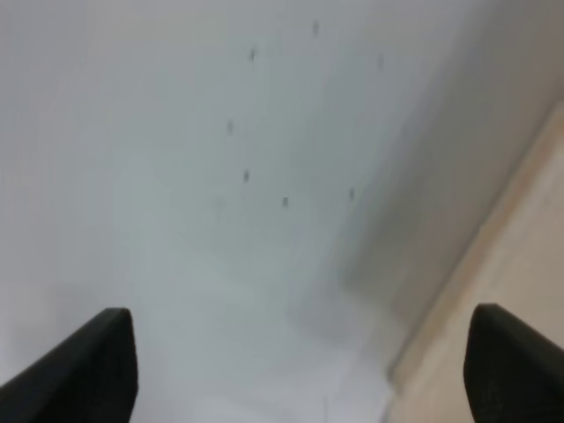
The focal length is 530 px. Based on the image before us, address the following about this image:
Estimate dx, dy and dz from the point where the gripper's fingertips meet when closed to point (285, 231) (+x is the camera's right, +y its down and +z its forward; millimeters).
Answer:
(-4, -21, 155)

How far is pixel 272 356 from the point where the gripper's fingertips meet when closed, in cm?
18.9

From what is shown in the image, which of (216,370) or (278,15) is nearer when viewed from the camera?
(278,15)

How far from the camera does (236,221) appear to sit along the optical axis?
0.278m

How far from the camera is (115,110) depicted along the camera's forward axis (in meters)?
0.262

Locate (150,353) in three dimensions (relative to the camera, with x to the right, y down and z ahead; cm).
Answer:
(-7.8, 8.0, 30.8)

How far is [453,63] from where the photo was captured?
9.78 inches

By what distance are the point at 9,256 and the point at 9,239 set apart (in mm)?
11

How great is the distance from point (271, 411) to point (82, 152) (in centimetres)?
18.1

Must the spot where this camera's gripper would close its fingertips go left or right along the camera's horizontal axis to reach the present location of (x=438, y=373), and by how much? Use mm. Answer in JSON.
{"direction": "right", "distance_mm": 64}

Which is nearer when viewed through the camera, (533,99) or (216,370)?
(533,99)

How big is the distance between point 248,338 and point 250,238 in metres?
0.061

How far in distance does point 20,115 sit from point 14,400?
0.706 feet

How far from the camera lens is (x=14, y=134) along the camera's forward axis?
0.268 metres

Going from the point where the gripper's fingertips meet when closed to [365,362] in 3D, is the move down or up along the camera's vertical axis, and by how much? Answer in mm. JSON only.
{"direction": "down", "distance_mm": 54}

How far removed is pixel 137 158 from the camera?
0.269 metres

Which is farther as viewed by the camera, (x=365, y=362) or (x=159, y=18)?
(x=365, y=362)

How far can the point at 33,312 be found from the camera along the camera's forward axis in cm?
30.3

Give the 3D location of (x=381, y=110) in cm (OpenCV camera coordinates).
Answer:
(4.5, -5.0, 25.6)

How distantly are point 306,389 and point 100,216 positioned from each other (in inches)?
5.94

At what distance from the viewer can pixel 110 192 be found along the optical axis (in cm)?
27.6

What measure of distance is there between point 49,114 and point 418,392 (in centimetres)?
21.9

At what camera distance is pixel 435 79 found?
0.823 feet

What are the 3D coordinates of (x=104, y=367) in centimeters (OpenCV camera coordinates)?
(-3.5, 3.0, 10.5)

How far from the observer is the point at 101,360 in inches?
4.06
